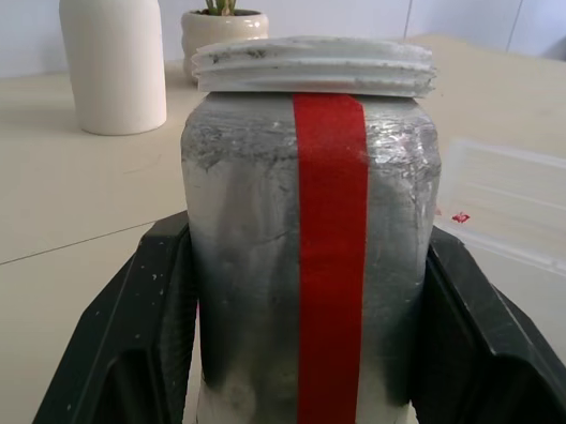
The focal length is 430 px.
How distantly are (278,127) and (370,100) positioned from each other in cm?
1.6

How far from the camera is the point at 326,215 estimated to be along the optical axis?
0.201 feet

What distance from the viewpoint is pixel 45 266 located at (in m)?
0.201

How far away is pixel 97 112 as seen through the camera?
34.2 centimetres

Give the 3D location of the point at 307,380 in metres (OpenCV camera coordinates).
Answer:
(0.004, 0.027, 0.068)

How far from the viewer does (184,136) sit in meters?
0.069

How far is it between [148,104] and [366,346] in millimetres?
335

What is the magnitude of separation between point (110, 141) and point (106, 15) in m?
0.098

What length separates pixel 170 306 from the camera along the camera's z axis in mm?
65

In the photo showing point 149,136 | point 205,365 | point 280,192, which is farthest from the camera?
point 149,136

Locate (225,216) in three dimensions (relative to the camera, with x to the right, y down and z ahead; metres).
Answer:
(-0.009, 0.001, 0.065)

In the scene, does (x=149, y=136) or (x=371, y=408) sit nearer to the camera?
(x=371, y=408)

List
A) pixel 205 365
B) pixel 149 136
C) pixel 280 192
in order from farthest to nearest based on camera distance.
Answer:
pixel 149 136, pixel 205 365, pixel 280 192

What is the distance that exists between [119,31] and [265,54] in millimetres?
308

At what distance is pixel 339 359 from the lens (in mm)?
67

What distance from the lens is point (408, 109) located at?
0.068 m

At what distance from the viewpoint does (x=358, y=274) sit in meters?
0.063

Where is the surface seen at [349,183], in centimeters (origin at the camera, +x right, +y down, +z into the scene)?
(0.9, -0.4, 6.1)

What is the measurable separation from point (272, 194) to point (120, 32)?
12.53 inches

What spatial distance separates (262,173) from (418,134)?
25mm

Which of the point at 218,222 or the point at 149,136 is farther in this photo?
the point at 149,136

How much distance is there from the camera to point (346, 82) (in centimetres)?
6.4

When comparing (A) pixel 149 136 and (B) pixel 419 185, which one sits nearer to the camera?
(B) pixel 419 185
